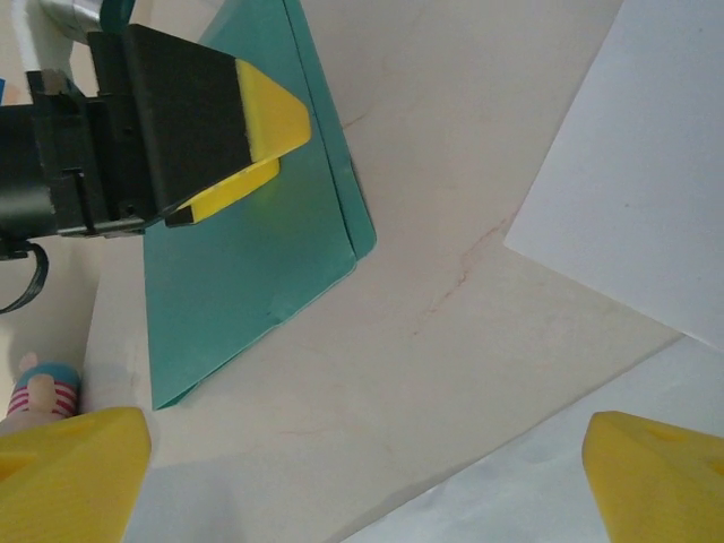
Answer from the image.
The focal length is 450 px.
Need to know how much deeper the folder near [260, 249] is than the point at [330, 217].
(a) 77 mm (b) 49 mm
b
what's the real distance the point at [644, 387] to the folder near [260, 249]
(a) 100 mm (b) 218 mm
b
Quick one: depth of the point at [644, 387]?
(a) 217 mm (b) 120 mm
b
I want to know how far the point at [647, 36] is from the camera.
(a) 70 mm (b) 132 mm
b
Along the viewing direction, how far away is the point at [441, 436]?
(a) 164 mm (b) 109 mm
a
